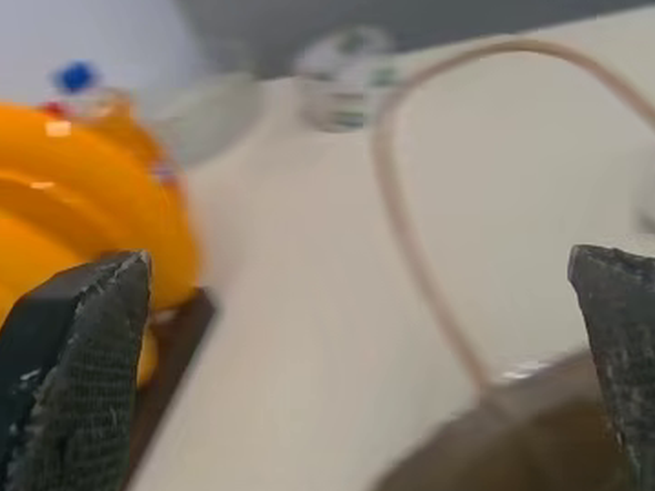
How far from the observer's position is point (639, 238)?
407 mm

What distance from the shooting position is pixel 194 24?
2.759 feet

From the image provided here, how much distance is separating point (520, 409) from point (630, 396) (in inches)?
4.86

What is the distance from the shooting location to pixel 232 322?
0.48 meters

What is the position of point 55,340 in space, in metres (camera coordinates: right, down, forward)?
(-0.027, 0.009, 0.071)

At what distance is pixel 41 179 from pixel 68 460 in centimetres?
32.9

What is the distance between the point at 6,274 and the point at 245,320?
0.18 meters

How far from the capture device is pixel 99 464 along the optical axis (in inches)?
3.10

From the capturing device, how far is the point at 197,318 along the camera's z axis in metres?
0.47

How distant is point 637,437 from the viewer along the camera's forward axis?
3.45 inches

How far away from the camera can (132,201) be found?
37.8 centimetres

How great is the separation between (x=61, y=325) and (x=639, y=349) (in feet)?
0.22

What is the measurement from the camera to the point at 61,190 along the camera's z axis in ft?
1.22

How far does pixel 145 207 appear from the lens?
38.3cm

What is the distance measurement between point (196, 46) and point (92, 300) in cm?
81.6

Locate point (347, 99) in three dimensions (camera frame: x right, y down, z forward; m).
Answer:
(0.016, -0.123, 0.600)

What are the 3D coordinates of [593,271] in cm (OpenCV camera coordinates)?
(3.6, 0.3, 10.0)

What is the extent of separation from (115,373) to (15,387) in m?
0.02
